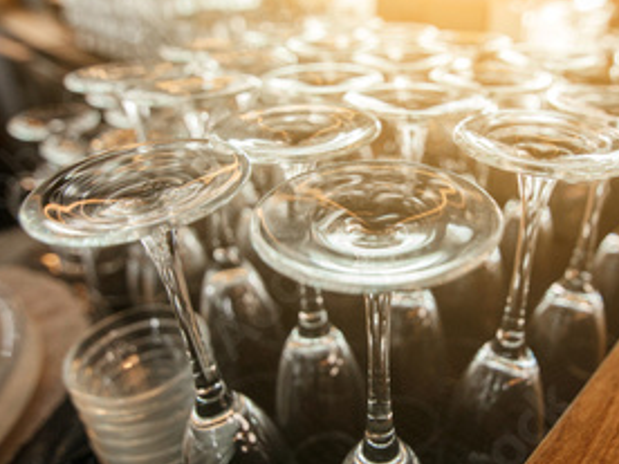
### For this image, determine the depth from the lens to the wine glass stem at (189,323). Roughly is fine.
Around 235 mm

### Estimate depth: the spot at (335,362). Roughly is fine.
Around 289 mm

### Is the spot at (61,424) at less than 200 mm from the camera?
No

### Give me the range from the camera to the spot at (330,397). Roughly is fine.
Around 295 mm

